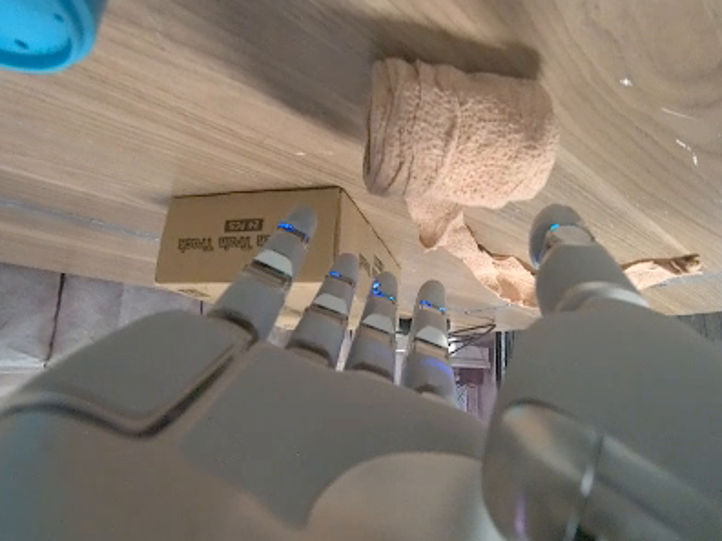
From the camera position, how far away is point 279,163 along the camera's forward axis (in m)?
0.269

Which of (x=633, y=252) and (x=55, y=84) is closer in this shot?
(x=55, y=84)

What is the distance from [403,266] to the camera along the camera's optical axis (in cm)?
46.1

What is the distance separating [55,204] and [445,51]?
1.160ft

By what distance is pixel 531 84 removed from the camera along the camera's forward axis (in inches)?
6.62

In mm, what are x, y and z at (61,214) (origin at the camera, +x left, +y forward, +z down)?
(264, 387, -46)

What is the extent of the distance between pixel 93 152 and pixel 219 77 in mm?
130

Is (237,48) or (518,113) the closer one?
(518,113)

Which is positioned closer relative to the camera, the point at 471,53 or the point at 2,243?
the point at 471,53

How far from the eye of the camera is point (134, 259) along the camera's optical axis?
0.509 meters

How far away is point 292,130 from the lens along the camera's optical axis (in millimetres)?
234

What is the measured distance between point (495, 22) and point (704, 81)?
0.340ft

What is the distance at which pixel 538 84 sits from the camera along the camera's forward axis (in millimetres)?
170

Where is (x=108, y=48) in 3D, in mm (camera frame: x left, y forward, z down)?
(109, 190, -90)

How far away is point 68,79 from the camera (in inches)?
8.37

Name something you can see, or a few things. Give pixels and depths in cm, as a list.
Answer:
- arm wrap (460, 132): 15.4 cm

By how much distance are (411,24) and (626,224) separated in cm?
25.7

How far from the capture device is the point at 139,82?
0.688 feet
